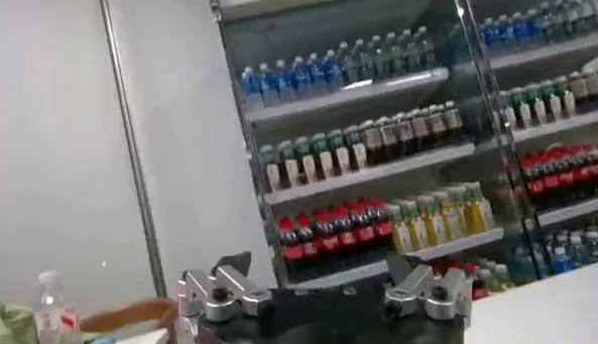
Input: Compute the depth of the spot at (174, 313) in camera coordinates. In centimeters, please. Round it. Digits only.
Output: 128
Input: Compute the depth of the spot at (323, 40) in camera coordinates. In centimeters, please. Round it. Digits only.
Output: 152
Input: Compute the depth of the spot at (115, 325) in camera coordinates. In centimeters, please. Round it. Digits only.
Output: 142
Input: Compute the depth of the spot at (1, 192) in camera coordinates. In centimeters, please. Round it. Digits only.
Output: 176
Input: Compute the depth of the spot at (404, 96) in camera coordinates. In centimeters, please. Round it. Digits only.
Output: 152
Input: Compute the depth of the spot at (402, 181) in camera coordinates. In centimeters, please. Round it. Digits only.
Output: 168
